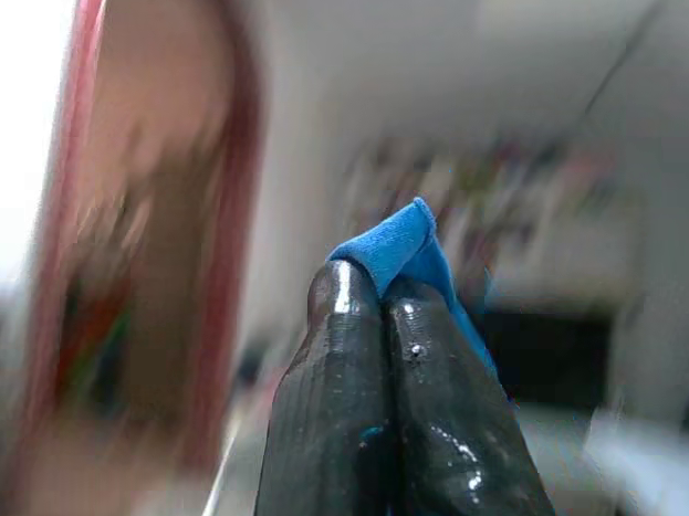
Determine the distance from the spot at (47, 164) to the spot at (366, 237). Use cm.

~108.0 cm

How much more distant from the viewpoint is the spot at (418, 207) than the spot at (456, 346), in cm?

~3.7 cm

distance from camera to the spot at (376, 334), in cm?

~7.0 cm

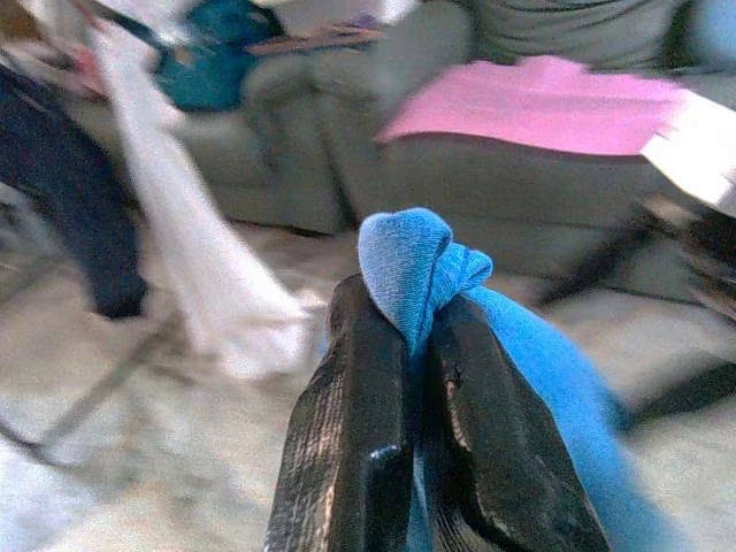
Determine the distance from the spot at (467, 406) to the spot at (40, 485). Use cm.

~121.5 cm

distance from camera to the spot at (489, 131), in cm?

~90.9 cm

